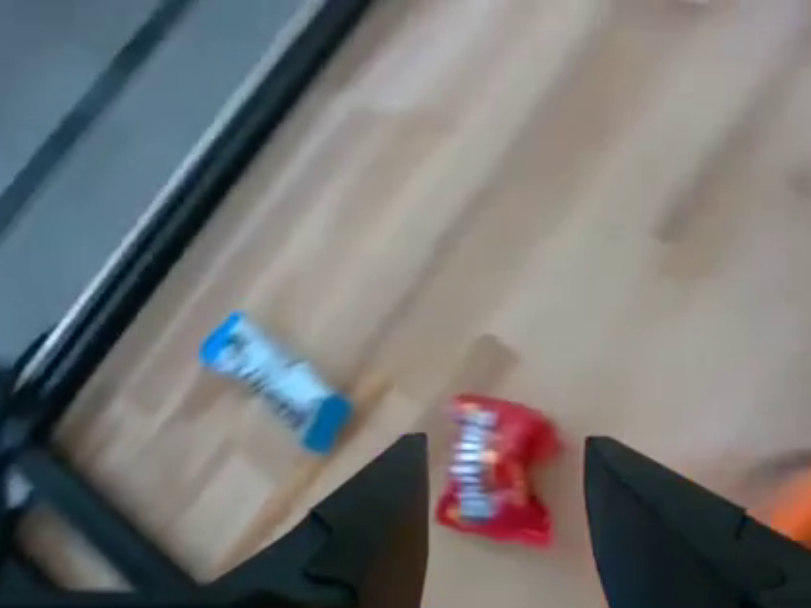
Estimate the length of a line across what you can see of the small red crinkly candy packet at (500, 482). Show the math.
True span ≈ 6.8 cm
Edge pixels: (490, 540), (514, 405)
Span in the image = √((514 - 490)² + (540 - 405)²) = 137 px
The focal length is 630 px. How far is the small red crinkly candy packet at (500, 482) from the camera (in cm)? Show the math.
Depth = focal length · true span / span in the image = 630 · 6.8 / 137 = 31.3 cm
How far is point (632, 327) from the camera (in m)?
0.33
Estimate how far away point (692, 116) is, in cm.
34.8
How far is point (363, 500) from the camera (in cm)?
7.8
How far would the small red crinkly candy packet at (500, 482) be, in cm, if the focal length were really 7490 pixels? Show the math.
Depth = focal length · true span / span in the image = 7490 · 6.8 / 137 = 371.8 cm
